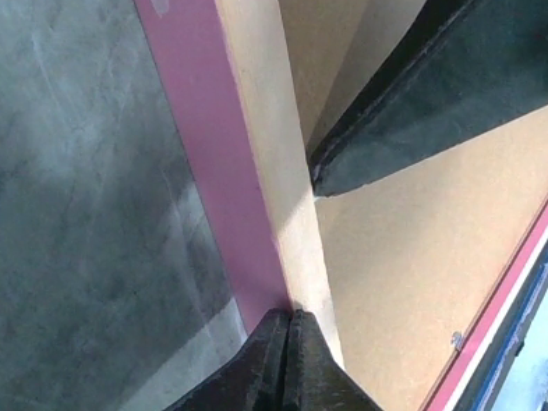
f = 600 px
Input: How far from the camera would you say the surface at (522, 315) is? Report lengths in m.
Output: about 0.484 metres
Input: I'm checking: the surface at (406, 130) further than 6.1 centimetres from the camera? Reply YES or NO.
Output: YES
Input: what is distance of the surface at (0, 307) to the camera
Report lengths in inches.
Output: about 4.1 inches
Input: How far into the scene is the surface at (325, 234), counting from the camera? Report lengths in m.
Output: about 0.179 metres
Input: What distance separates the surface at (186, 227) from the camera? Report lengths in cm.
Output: about 13.5 centimetres
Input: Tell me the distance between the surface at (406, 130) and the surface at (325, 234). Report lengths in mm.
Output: about 47 millimetres
